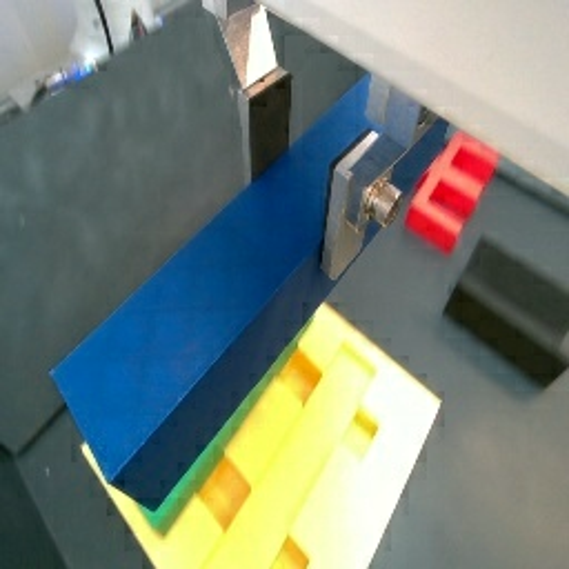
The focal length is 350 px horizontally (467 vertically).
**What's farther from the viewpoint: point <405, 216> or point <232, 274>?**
Point <405, 216> is farther.

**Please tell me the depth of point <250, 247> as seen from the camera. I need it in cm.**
14.3 cm or so.

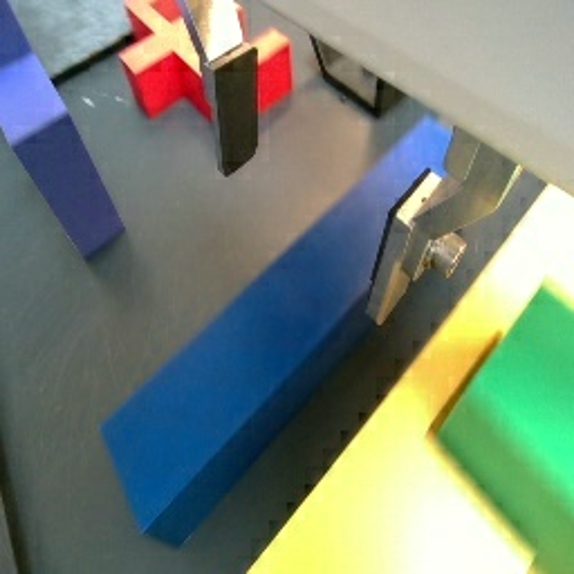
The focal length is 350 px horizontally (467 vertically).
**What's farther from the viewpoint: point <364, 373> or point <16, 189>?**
Point <16, 189> is farther.

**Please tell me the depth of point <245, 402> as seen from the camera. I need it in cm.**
13.3 cm or so.

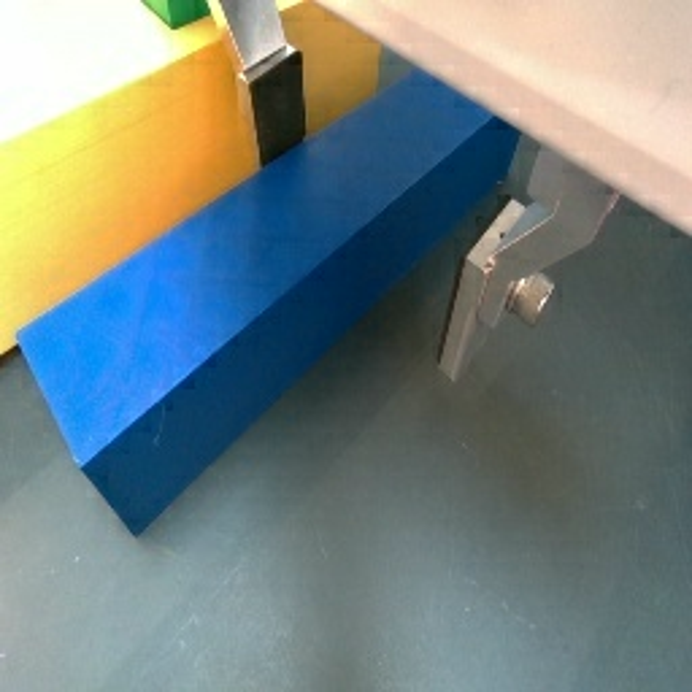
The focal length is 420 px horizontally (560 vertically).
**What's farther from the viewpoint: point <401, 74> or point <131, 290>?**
Point <401, 74> is farther.

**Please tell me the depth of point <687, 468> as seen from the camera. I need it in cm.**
14.1 cm or so.

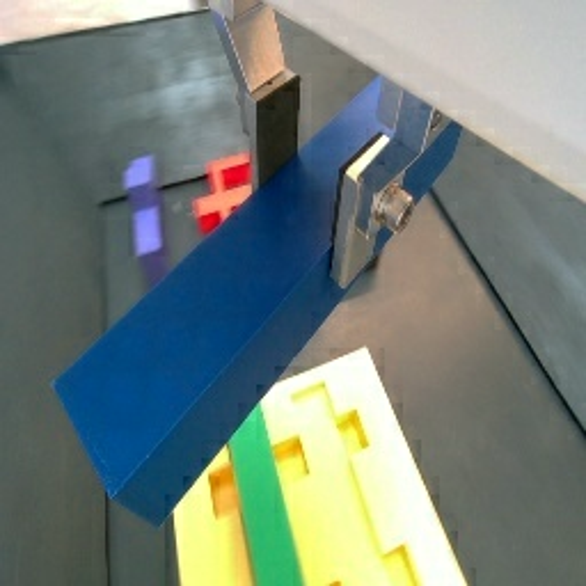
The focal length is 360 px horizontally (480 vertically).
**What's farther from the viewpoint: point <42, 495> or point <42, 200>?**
Point <42, 200> is farther.

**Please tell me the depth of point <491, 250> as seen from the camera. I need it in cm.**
52.5 cm or so.

